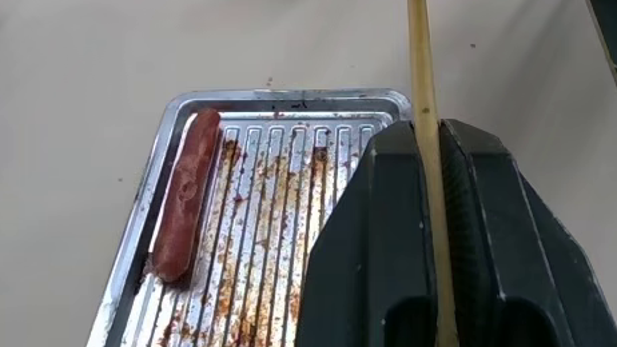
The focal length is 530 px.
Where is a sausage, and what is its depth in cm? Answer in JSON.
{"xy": [183, 203], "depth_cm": 24.7}
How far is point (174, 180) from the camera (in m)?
0.26
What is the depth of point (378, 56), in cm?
32.7
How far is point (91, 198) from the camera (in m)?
0.26
